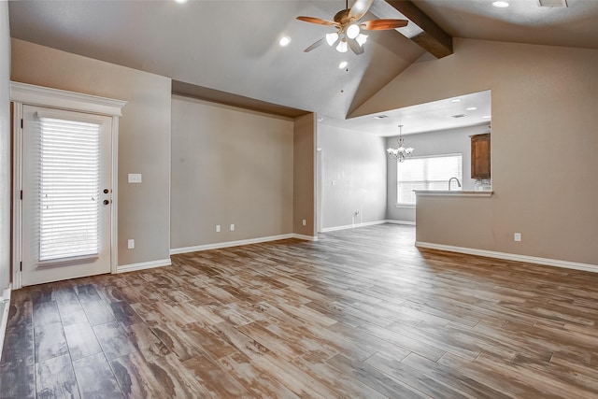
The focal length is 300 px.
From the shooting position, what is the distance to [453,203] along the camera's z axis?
5566 millimetres

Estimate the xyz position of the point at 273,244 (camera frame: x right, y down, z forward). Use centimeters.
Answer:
(-53, 93, 625)

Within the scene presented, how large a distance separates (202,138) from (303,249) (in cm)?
280

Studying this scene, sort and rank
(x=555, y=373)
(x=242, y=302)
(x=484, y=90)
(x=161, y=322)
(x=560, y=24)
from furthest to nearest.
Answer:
(x=484, y=90), (x=560, y=24), (x=242, y=302), (x=161, y=322), (x=555, y=373)

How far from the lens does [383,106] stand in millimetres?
6492

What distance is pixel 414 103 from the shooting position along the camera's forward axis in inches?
235

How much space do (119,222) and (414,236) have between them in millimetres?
6063

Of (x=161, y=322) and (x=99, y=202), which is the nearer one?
(x=161, y=322)

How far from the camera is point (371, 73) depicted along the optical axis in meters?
5.93

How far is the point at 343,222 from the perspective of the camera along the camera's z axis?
28.2 ft

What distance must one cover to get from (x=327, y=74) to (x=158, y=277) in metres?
4.38

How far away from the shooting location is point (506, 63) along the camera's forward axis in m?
4.84

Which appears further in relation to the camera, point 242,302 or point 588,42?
point 588,42

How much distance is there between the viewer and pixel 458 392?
1.72m

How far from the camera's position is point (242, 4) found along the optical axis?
3721 millimetres

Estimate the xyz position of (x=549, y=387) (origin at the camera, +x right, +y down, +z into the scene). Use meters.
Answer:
(1.47, 1.10, 1.77)

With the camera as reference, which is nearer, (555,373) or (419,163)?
(555,373)

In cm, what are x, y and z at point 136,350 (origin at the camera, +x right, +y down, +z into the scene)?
(-116, 108, 216)

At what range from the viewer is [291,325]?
256 centimetres

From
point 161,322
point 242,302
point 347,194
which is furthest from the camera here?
point 347,194

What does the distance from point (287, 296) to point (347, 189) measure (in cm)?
583

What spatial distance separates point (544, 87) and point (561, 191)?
158 cm

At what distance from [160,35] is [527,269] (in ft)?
19.4
